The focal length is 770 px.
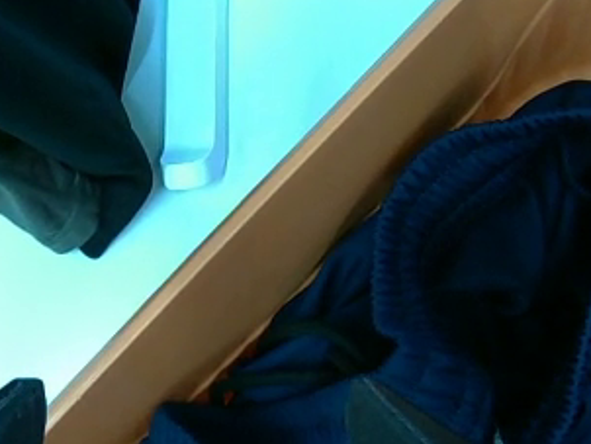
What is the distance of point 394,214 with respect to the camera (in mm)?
295

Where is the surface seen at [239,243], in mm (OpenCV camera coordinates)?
(-19, 7, 256)

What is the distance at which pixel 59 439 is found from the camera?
0.252 metres

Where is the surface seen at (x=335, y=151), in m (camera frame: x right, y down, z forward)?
(0.013, -0.023, 0.261)

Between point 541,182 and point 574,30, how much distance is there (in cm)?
6.4

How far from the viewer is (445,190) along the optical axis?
0.996 ft

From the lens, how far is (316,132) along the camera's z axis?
250 mm

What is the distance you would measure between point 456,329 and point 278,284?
0.239ft

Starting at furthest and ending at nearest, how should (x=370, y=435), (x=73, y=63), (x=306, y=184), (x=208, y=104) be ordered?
(x=208, y=104) → (x=73, y=63) → (x=306, y=184) → (x=370, y=435)

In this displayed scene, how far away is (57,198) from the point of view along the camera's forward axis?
0.373 m

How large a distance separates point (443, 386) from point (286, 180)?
0.286 ft

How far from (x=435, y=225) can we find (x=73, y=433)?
16.1cm

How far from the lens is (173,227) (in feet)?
1.388

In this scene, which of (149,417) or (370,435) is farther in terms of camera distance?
(149,417)

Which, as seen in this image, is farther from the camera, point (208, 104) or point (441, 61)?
point (208, 104)

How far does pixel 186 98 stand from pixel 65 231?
9.7cm

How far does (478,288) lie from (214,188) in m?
0.164

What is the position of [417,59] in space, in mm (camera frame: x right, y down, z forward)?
(39, -52, 259)

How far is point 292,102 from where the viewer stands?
428 millimetres

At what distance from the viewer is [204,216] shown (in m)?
0.421

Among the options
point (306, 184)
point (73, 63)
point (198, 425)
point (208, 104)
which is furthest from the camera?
point (208, 104)

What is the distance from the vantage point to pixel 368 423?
13.3cm

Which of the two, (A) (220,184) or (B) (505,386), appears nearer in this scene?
(B) (505,386)
